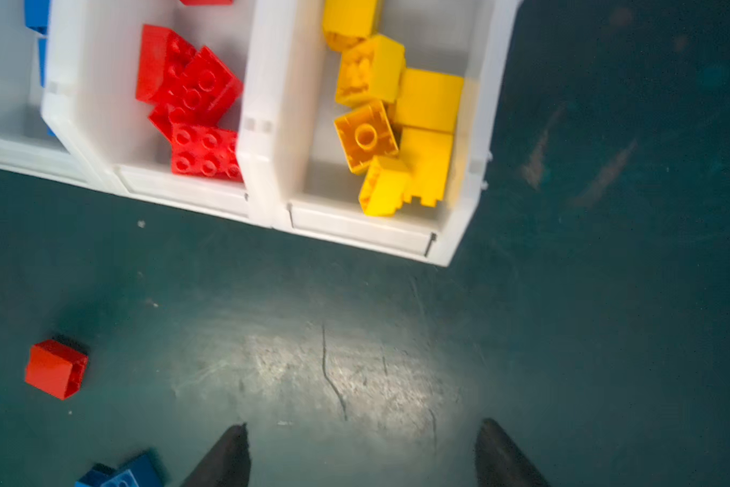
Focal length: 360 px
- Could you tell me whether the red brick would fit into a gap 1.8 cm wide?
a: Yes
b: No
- b
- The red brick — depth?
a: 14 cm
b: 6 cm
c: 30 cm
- c
